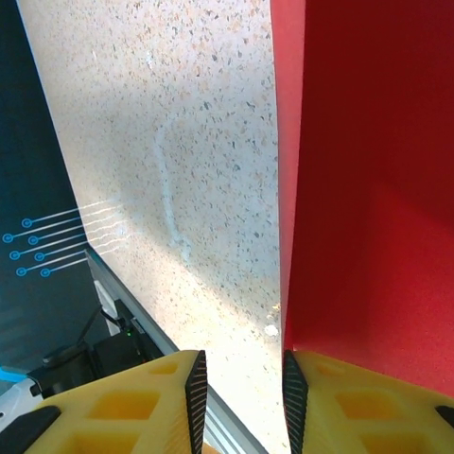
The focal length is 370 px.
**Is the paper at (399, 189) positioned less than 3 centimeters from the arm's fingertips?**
No.

